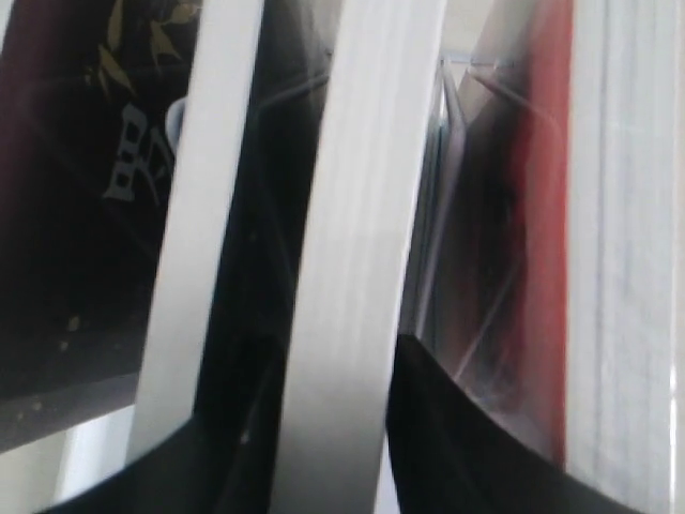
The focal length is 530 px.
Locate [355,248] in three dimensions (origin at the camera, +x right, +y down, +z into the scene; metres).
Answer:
(0.002, 0.002, 0.084)

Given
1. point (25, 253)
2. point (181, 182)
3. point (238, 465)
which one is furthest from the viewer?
point (25, 253)

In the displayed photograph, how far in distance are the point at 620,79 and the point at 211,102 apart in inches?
2.61

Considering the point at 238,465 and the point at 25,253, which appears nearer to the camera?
the point at 238,465

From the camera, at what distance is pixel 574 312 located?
0.080 m

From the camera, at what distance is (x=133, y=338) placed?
0.161 meters

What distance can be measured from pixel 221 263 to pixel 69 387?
0.250ft

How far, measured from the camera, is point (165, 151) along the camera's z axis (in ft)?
0.525

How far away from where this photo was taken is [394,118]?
0.279ft

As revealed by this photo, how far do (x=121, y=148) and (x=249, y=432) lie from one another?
9.3 cm

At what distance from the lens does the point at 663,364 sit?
77mm

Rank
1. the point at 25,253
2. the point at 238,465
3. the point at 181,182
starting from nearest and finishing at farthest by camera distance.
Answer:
the point at 238,465
the point at 181,182
the point at 25,253

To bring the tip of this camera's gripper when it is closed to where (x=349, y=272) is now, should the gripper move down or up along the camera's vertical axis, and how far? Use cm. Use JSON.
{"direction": "up", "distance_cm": 2.6}

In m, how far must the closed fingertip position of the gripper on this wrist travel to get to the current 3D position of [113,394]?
0.077

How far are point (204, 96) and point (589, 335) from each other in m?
0.072

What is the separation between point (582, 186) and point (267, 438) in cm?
6.6

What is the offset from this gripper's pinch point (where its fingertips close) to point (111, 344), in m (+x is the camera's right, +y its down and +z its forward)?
(-0.065, -0.001, 0.031)

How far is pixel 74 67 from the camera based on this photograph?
122 millimetres

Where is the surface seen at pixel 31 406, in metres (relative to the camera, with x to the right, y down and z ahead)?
(-0.073, 0.040, 0.125)

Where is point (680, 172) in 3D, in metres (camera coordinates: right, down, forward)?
(0.051, -0.009, 0.081)

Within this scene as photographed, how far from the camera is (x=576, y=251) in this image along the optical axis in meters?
0.081

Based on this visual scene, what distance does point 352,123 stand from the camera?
0.282ft

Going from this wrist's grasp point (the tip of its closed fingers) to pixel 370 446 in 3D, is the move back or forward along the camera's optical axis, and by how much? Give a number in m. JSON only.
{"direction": "back", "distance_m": 0.039}

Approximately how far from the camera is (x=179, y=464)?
0.069 metres

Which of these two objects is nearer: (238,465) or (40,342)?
(238,465)

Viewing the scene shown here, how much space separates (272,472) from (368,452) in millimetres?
18

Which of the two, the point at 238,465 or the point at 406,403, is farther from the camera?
the point at 406,403
